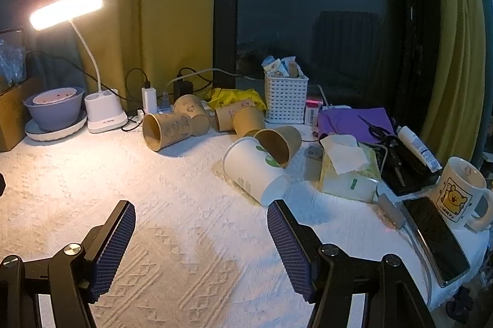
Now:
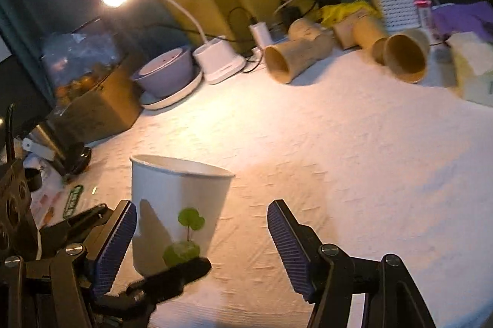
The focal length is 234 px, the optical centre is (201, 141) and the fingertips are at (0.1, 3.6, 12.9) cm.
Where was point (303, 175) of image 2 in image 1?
[146, 235]
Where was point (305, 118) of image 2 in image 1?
[161, 186]
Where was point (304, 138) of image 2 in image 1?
[155, 204]
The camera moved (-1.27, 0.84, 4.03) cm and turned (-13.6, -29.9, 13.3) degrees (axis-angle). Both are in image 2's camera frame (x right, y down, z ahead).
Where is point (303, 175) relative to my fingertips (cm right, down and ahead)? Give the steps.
In image 1: (146, 235)
Lens distortion: too large to triangulate
Depth by eye ≈ 23.5 cm
Right of the camera ≈ 11.0 cm
Down from the camera ≈ 3.7 cm
Offset = (right, down, depth) - fingertips = (11.0, 3.7, 23.5) - (0.1, 3.6, 12.9) = (10.9, 0.1, 10.6) cm
Between the fingers? no
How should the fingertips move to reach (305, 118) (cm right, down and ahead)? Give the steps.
In image 1: (161, 186)
Lens distortion: too large to triangulate
Depth by eye ≈ 30.0 cm
Right of the camera ≈ 14.3 cm
Down from the camera ≈ -3.1 cm
Offset = (right, down, depth) - fingertips = (14.3, -3.1, 30.0) - (0.1, 3.6, 12.9) = (14.2, -6.7, 17.1) cm
Between the fingers? no
